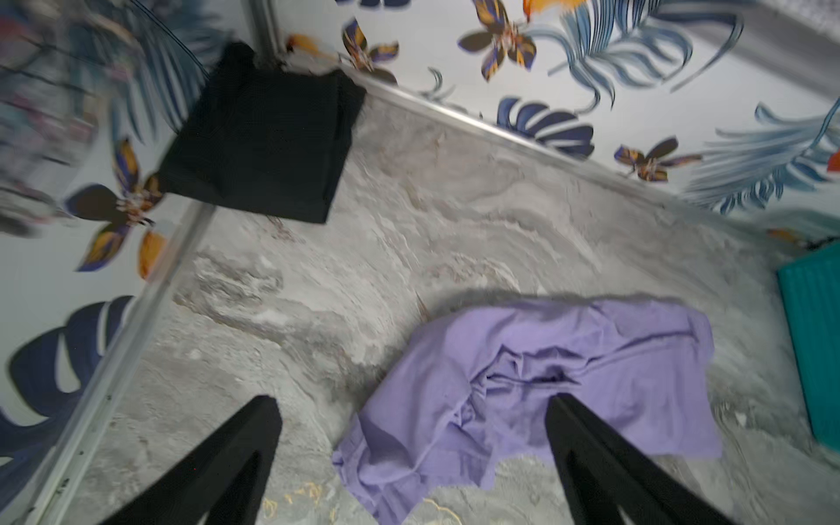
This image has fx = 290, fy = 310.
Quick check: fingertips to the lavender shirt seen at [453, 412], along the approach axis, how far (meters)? 0.141 m
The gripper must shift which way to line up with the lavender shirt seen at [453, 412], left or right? right
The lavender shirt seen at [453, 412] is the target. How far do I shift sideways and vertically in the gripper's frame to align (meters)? right: 0.042 m, then down: 0.199 m
